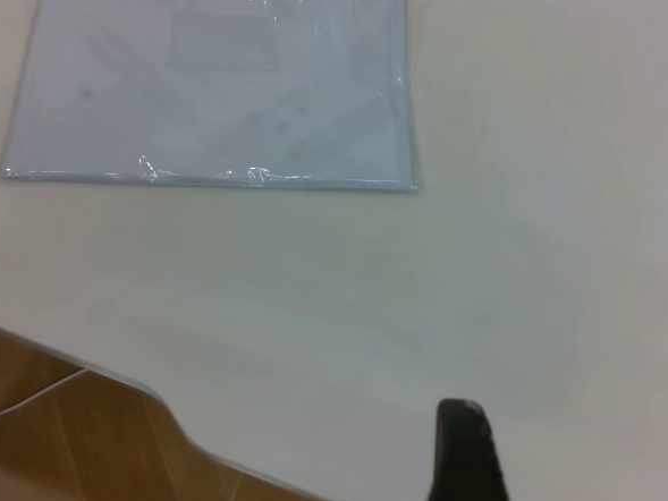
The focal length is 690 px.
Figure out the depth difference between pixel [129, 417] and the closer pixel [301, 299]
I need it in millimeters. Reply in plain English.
About 612 mm.

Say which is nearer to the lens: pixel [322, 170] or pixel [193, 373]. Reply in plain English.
Pixel [193, 373] is closer to the camera.

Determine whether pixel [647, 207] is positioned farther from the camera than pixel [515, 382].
yes

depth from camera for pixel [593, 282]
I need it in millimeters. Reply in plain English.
Roughly 520 mm from the viewpoint.

